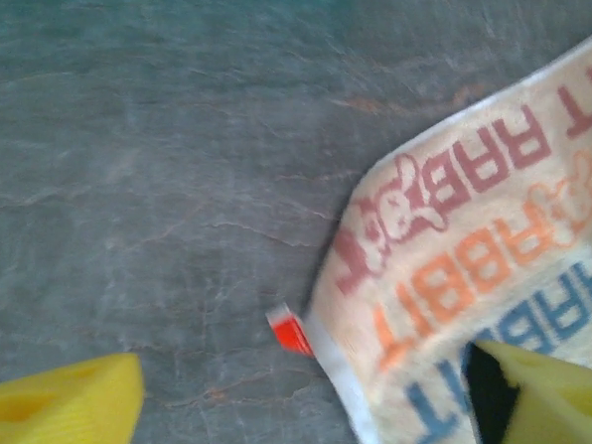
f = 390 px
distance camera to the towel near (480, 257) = 276 mm
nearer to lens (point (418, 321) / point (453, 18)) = point (418, 321)
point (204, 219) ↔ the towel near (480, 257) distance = 192 mm
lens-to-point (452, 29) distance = 295 mm
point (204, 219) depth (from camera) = 237 mm
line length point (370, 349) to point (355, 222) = 79 mm
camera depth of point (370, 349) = 244 mm
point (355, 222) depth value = 244 mm
